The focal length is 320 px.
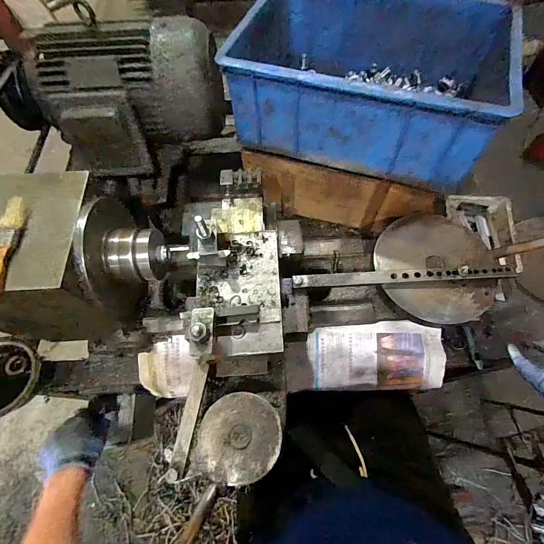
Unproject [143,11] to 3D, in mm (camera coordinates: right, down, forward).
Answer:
(-409, -834, 1070)

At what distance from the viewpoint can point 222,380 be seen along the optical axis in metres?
0.418

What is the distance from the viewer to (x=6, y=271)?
341mm

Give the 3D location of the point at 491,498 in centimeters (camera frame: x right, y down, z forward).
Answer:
(75.9, 78.7, 102.4)

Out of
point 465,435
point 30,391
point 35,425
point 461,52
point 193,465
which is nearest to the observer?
point 193,465

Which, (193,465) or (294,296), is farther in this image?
(294,296)

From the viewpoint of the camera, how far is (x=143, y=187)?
25.84 inches

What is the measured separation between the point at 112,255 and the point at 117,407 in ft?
1.199

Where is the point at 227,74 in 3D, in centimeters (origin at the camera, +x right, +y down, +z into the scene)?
(-6.1, -27.8, 46.1)

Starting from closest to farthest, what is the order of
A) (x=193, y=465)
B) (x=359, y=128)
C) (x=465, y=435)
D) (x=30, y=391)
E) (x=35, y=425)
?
(x=193, y=465)
(x=359, y=128)
(x=30, y=391)
(x=465, y=435)
(x=35, y=425)

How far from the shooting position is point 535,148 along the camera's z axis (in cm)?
185.2

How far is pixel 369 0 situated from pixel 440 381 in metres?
0.691

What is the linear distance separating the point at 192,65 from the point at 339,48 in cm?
30.9

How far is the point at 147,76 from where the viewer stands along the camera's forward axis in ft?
1.765

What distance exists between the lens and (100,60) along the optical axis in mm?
519

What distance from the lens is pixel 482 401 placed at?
117.4 centimetres

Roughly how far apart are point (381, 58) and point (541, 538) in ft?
2.921

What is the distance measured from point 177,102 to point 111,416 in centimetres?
57.3

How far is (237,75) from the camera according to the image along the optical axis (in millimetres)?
457

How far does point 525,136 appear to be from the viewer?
1.811 meters

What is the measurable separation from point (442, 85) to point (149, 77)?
51.3cm

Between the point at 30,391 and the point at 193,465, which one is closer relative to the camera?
the point at 193,465

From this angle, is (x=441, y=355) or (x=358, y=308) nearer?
(x=358, y=308)
